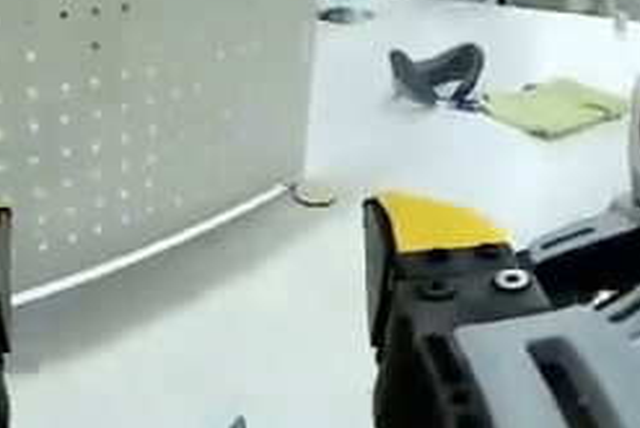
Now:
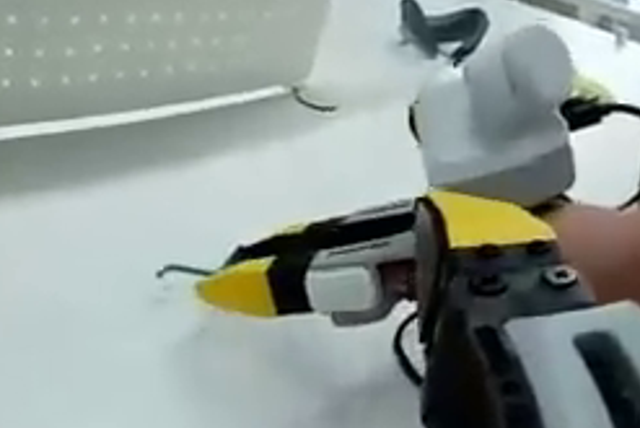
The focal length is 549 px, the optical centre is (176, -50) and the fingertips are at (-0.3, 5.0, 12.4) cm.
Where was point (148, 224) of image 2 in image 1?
[165, 378]
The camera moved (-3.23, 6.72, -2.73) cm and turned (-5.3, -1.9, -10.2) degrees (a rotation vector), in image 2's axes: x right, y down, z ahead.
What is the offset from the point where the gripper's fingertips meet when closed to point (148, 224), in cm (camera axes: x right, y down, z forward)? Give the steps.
Match in image 1: (165, 378)
Lens distortion: too large to triangulate
Estimated depth ≈ 33.4 cm
Right of the camera ≈ -1.9 cm
Down from the camera ≈ 18.3 cm
From the fingertips = (right, down, depth) - fingertips = (-1.9, 18.3, 33.4) - (-0.3, 5.0, 12.4) = (-1.6, 13.3, 21.0) cm
Between the fingers? no
